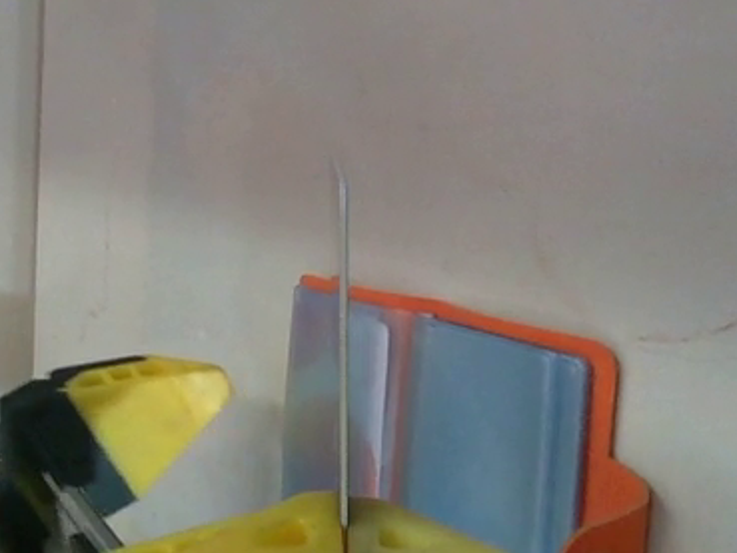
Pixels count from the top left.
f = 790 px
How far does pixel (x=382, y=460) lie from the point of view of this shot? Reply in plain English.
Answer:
I'd say 27.4 centimetres.
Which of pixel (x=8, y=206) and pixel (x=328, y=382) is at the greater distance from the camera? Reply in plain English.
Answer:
My answer is pixel (x=8, y=206).
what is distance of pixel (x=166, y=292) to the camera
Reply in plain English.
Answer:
About 45.4 centimetres.
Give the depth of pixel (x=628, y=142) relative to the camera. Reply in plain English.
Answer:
Roughly 20.3 centimetres.
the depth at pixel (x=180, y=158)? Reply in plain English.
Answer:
43.6 centimetres or so.
